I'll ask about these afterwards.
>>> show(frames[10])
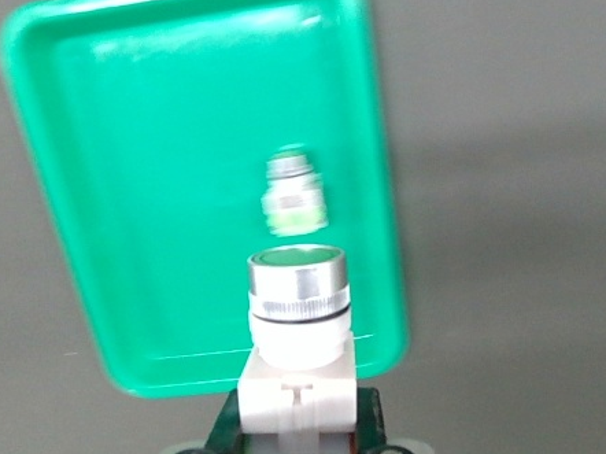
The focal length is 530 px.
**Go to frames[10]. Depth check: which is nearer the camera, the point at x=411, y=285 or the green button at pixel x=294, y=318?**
green button at pixel x=294, y=318

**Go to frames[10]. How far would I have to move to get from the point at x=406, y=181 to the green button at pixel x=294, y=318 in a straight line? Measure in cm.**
30.2

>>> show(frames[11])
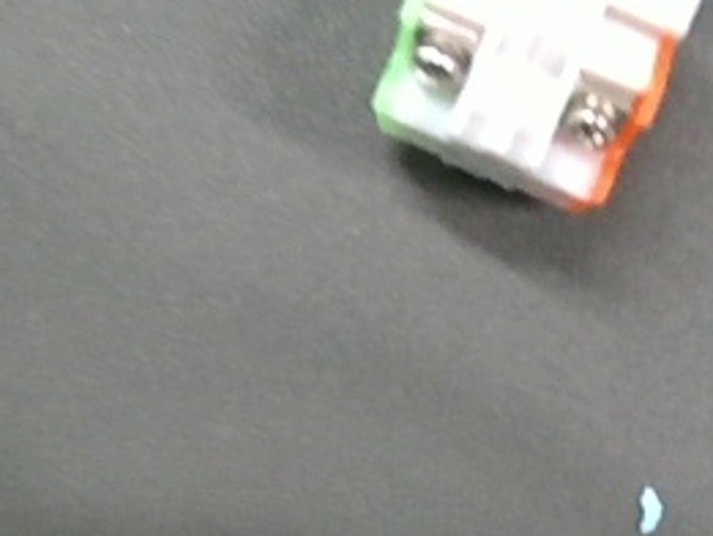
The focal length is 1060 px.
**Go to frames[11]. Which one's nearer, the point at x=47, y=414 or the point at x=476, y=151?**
point at x=476, y=151

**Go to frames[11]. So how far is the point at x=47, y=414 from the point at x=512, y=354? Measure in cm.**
6.9

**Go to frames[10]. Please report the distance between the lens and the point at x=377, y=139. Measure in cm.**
39.5

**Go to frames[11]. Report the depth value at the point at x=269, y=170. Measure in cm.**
15.7

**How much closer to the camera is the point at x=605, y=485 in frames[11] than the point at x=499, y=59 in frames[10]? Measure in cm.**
23.5

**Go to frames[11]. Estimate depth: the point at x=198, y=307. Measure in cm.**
15.8

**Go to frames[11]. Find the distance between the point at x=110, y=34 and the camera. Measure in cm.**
15.8

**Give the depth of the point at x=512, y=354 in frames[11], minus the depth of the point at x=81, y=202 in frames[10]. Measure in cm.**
-29.0

